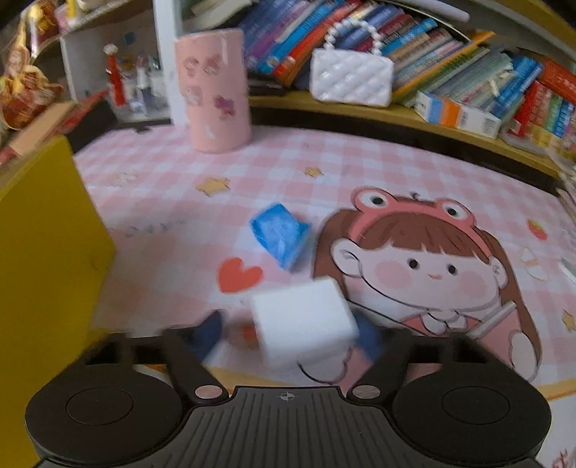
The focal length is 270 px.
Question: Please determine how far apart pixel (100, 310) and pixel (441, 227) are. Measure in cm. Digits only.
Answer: 31.1

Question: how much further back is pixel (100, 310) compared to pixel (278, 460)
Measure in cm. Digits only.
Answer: 12.8

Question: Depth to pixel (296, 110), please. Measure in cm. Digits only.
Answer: 38.8

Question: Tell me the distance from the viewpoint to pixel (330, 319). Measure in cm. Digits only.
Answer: 14.1

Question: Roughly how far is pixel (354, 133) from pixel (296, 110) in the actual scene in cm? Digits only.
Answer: 9.9

